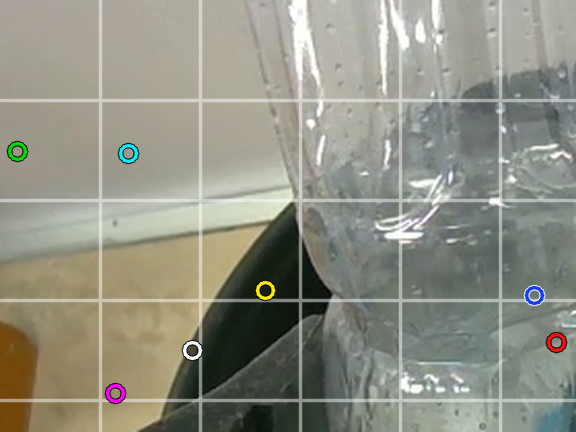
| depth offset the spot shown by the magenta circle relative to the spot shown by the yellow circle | 32.9 cm. |
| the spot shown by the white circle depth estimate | 25.2 cm. |
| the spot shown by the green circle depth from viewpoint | 57.7 cm. |
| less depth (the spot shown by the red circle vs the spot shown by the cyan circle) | The spot shown by the red circle. |
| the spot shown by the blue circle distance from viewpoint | 10.8 cm. |
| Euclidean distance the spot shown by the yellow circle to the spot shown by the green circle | 35.4 cm. |
